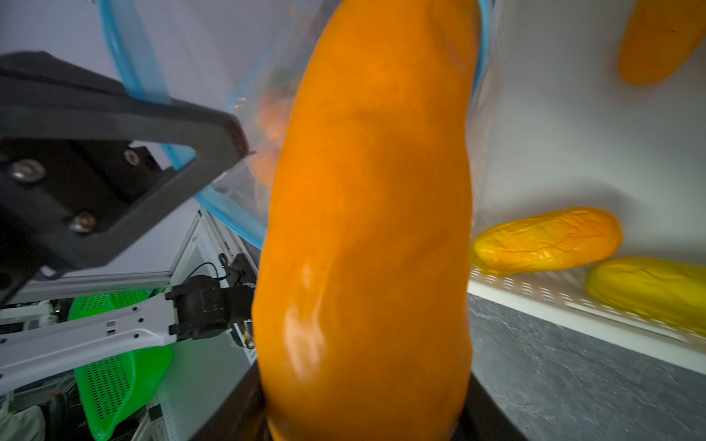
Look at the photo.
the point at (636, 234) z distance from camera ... 9 in
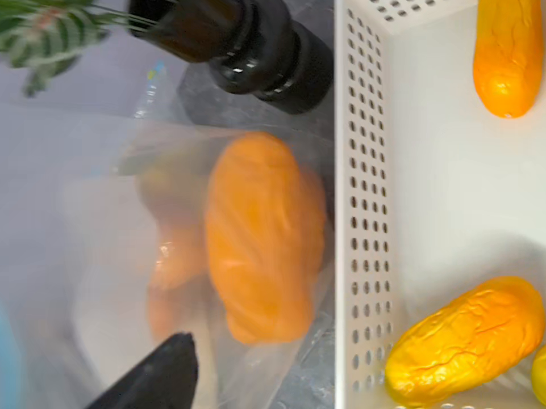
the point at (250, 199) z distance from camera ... 12 in
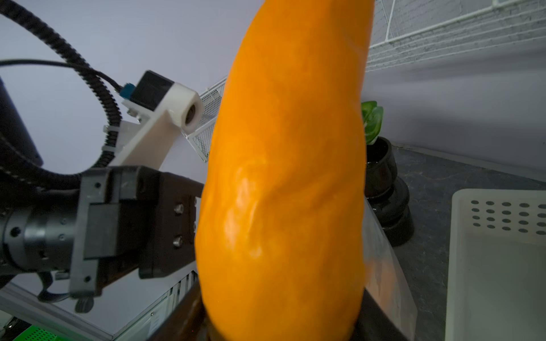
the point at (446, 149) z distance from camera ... 18 in
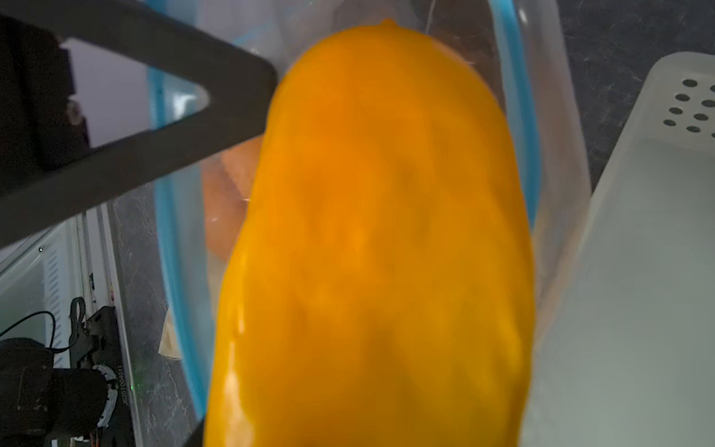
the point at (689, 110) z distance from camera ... 11 in
